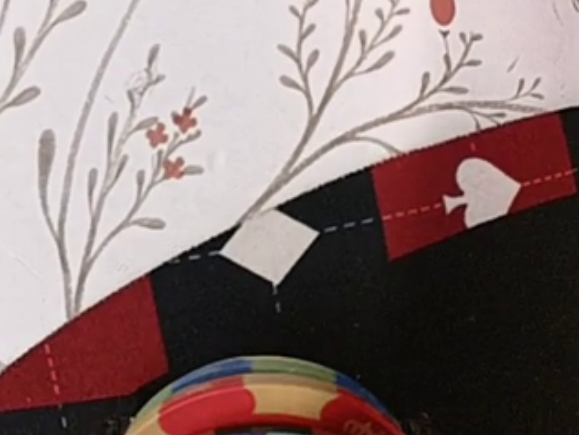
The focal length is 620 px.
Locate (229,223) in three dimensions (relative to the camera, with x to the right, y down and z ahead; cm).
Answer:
(-1.1, 0.1, 11.0)

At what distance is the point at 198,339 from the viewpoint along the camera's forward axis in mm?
107

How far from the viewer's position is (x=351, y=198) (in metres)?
0.111

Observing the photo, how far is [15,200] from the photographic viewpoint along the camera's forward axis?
106 mm

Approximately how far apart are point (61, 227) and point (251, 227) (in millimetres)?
34

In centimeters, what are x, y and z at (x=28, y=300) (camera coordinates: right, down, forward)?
(-4.7, 1.6, 10.5)

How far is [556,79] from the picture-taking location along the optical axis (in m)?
0.120

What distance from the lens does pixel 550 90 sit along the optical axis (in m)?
0.119

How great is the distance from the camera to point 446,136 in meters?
0.116

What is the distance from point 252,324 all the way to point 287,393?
0.041 m

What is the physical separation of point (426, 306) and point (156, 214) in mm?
52

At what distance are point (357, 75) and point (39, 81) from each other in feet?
0.195

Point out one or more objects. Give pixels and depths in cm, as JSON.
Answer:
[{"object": "flowered cloth", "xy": [220, 4], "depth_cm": 11.1}]

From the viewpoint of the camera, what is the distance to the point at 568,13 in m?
0.120

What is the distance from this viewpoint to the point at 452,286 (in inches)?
4.47
